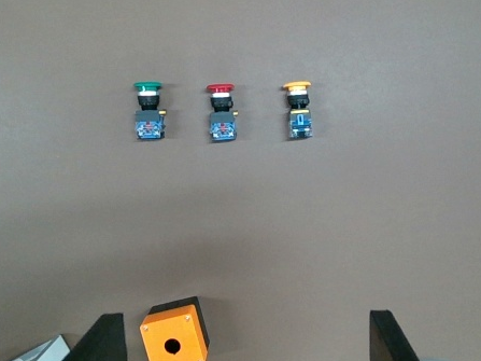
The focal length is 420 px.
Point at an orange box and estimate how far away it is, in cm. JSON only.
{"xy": [172, 328], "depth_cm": 56.6}
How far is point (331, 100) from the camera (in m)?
0.599
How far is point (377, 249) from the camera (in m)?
0.623
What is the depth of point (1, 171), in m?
0.594
